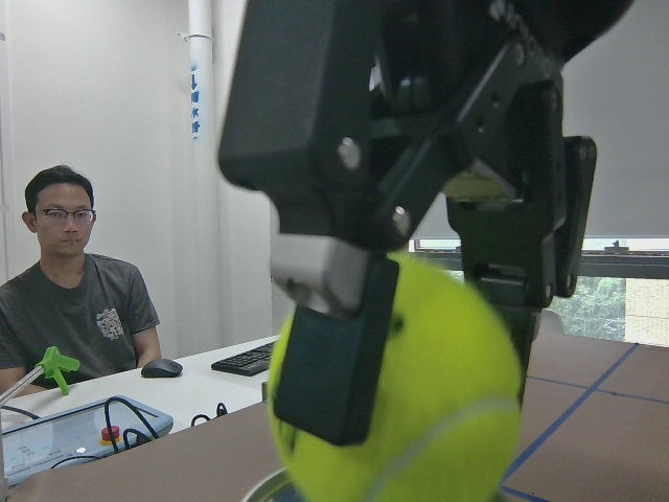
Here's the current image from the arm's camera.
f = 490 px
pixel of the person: (73, 315)
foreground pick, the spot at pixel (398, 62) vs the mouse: The spot at pixel (398, 62).
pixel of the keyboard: (246, 359)
